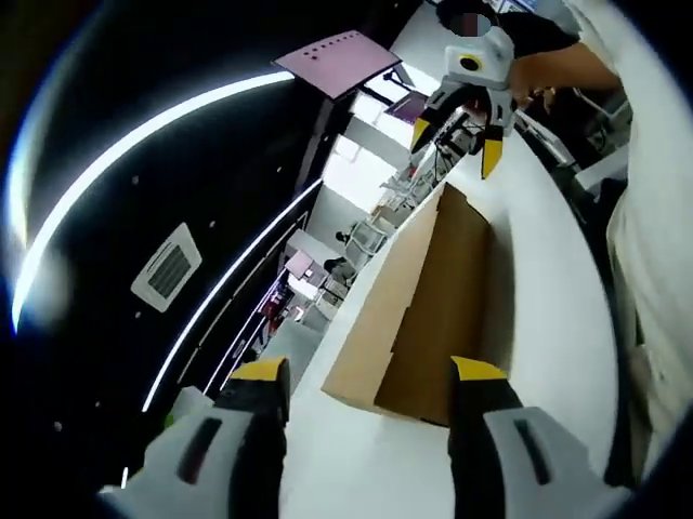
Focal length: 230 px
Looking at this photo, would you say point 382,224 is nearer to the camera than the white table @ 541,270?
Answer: no
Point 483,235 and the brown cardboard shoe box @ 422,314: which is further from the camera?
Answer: point 483,235
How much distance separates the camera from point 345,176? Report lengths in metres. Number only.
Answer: 5.178
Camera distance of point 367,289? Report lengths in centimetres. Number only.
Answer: 90.3
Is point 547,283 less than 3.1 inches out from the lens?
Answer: no
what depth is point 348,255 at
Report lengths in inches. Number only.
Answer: 129.5
